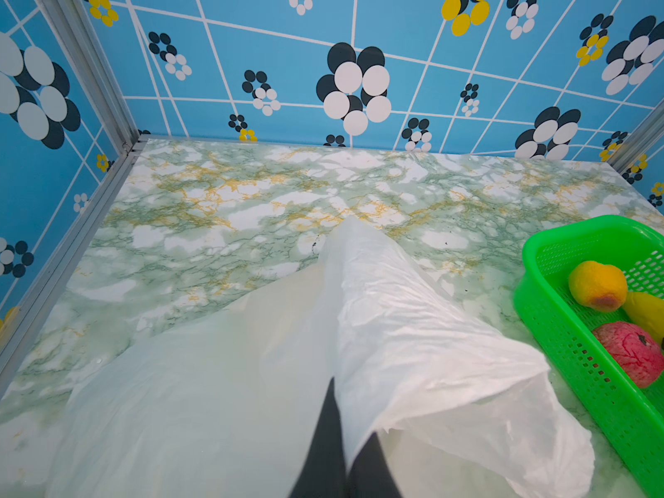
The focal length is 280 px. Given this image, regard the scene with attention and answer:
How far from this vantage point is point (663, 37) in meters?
0.496

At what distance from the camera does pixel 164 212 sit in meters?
0.452

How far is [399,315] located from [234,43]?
552 mm

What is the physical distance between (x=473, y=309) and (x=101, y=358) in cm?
47.1

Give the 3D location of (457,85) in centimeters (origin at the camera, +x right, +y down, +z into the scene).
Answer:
(26.2, -31.9, 55.1)

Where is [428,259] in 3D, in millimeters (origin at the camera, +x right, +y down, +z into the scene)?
(160, 14, 450)

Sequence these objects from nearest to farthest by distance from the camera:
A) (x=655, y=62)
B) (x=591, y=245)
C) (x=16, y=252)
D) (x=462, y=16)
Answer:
1. (x=16, y=252)
2. (x=591, y=245)
3. (x=462, y=16)
4. (x=655, y=62)

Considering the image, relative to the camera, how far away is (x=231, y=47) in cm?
48.0

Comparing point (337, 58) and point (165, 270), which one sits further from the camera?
point (337, 58)

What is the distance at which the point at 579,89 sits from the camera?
1.870 ft

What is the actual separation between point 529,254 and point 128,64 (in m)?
0.705

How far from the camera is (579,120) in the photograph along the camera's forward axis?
624 mm

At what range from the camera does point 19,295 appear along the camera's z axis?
0.399 meters

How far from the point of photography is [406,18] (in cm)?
46.2

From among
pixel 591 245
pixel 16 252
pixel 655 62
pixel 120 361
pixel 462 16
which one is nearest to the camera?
pixel 120 361

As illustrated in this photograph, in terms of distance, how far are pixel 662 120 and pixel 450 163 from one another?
1.687ft

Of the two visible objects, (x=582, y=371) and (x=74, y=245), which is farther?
(x=74, y=245)

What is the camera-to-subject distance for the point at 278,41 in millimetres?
477

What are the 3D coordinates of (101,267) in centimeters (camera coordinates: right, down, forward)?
(-30.9, 2.1, 39.0)

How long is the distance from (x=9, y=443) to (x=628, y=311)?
0.747 metres

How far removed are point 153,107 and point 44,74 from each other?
6.15 inches

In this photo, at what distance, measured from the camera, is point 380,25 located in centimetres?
46.8
